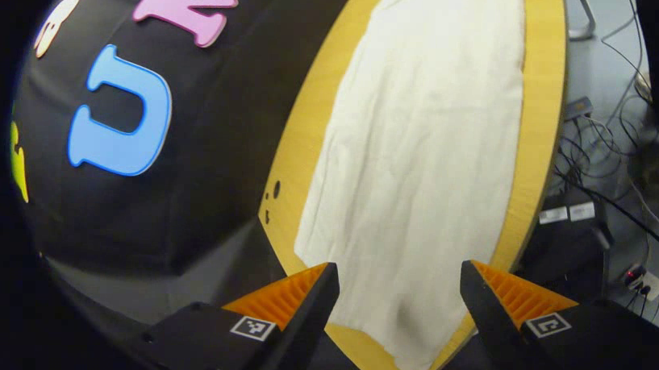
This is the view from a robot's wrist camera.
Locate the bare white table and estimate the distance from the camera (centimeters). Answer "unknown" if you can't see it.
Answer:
unknown
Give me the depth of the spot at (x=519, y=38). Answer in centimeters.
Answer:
16.3 cm
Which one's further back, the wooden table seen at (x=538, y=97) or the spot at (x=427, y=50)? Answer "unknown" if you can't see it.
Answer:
the spot at (x=427, y=50)
